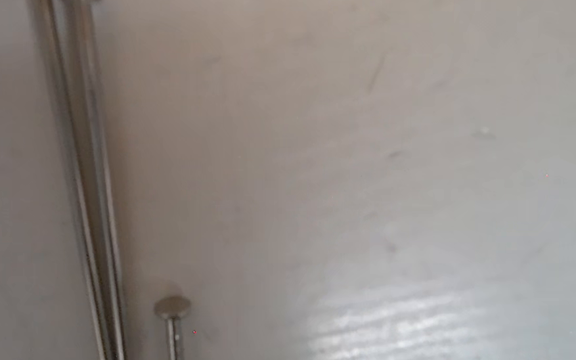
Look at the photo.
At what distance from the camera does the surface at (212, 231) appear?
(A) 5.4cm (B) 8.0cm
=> B
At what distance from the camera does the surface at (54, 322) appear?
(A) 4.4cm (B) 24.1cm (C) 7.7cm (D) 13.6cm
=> C
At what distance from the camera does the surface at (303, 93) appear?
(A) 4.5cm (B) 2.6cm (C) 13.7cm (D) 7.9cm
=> D
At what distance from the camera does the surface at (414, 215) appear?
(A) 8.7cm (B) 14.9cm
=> A
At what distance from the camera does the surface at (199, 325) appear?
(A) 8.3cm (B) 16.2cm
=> A
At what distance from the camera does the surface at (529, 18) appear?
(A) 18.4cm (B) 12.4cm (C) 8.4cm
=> C
